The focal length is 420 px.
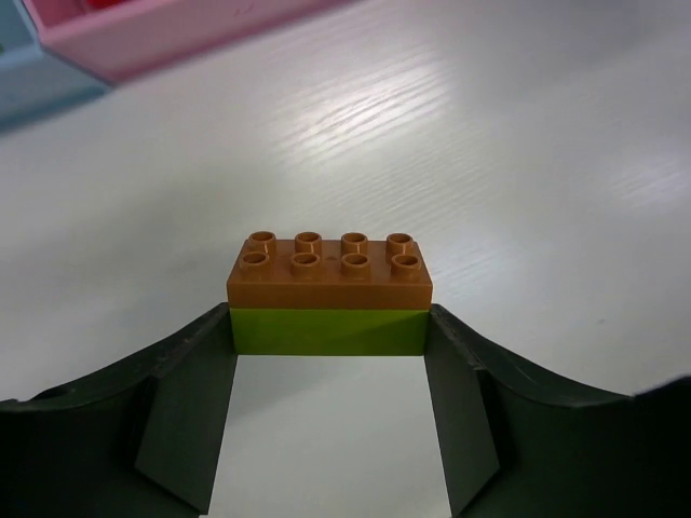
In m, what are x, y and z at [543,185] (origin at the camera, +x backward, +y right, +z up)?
(-0.282, 0.130, 0.050)

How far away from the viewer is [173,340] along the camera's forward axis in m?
0.106

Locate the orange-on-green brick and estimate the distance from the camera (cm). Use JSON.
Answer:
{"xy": [329, 283], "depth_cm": 13.0}

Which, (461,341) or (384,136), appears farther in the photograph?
(384,136)

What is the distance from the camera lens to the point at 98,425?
0.064 metres

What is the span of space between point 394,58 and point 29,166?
0.685ft

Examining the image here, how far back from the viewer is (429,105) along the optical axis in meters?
0.257

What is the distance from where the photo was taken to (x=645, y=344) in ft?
1.062

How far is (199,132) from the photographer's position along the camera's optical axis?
23.4 centimetres

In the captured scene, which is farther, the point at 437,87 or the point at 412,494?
the point at 412,494

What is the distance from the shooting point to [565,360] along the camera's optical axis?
12.26 inches

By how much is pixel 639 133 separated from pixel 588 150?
41 mm

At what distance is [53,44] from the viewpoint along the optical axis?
15.2 centimetres

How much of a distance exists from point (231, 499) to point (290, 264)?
0.221 m

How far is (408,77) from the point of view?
0.251 meters

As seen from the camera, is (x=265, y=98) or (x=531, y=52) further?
(x=531, y=52)

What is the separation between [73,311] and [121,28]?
6.21 inches

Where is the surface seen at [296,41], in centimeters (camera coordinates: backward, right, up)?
(-23.6, -3.0, 12.2)
